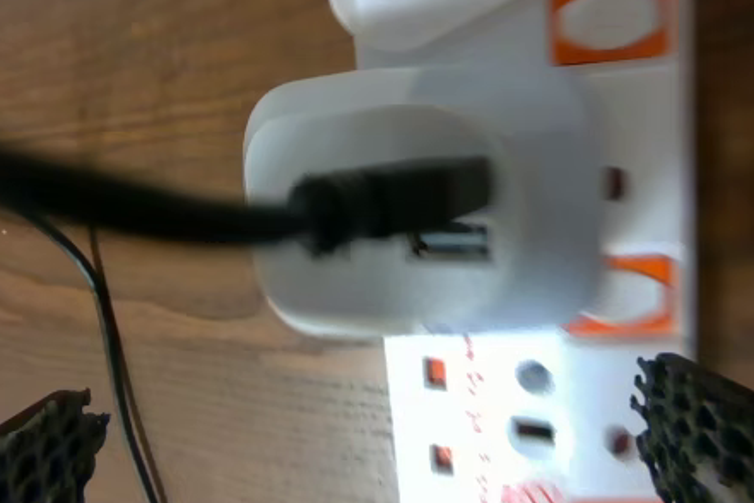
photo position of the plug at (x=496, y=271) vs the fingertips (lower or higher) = higher
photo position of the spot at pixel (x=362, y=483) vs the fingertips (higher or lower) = lower
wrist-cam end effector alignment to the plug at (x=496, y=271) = right: 0.024 m, then up: 0.028 m
